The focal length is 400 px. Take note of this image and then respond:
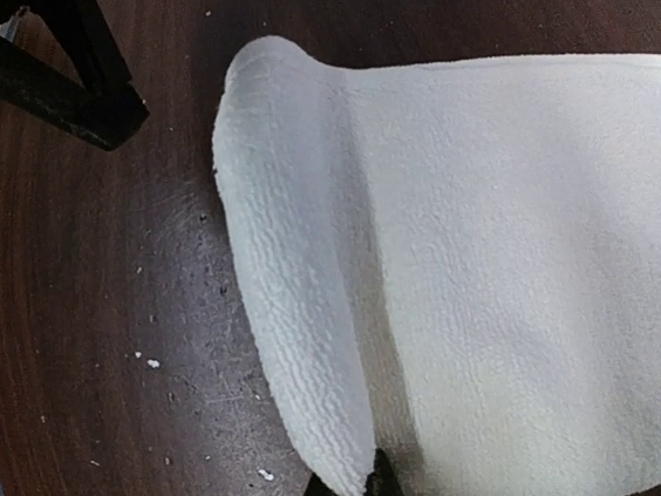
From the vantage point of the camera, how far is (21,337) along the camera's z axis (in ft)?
0.447

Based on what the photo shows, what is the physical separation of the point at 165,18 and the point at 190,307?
13.7 cm

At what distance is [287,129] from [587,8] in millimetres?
129

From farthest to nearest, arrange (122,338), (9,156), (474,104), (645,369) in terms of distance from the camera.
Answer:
(9,156)
(122,338)
(474,104)
(645,369)

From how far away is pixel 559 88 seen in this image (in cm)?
9.8

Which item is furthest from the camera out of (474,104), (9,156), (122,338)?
(9,156)

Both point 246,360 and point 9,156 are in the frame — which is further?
point 9,156

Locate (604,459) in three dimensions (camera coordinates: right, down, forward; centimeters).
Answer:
(6.8, 5.3, 7.3)

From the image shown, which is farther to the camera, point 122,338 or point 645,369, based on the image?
point 122,338

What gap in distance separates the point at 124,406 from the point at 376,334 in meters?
0.092

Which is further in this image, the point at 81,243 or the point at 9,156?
the point at 9,156

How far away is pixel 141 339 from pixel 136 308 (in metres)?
0.011

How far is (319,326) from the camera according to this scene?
0.253ft

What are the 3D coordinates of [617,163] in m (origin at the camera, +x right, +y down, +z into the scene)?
(0.079, -0.024, 0.089)

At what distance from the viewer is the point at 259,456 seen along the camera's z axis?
0.104 meters

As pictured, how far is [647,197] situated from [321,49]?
4.56 inches

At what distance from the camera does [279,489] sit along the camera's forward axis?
10.0 cm

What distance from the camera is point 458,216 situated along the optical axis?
0.096m

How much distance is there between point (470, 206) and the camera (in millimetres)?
96

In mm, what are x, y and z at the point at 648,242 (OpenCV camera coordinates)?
(85, -2, 82)

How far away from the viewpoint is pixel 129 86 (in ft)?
0.309

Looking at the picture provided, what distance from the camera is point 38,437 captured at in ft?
0.408

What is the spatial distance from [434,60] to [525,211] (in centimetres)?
6.1
